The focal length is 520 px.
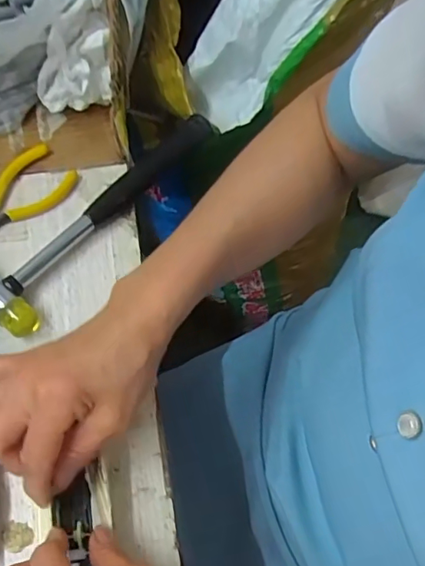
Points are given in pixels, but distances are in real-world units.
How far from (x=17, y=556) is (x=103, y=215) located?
252mm

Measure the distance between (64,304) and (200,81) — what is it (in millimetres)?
244

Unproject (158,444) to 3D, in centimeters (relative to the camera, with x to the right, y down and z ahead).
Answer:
(-3.8, 11.0, 33.4)

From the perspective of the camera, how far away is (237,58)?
0.484 m

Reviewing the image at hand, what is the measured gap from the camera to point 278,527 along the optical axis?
0.378 meters

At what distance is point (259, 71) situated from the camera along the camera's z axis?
0.485m

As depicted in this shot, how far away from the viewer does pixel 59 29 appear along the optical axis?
426 mm

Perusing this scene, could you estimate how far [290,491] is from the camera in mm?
373

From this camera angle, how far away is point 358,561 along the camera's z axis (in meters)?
0.338

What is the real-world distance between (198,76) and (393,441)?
0.368 m

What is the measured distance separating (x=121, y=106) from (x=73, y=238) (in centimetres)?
12.0

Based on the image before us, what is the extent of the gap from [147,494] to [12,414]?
0.110 meters

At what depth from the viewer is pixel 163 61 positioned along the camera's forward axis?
48.5 centimetres

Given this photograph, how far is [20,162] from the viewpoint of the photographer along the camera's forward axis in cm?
42.2

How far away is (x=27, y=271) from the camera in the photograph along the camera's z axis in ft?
1.221

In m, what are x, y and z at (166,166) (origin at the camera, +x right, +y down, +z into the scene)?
(-0.041, -0.088, 0.445)

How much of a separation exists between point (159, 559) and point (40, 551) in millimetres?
86

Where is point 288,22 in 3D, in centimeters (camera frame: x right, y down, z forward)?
(5.3, -19.4, 46.4)
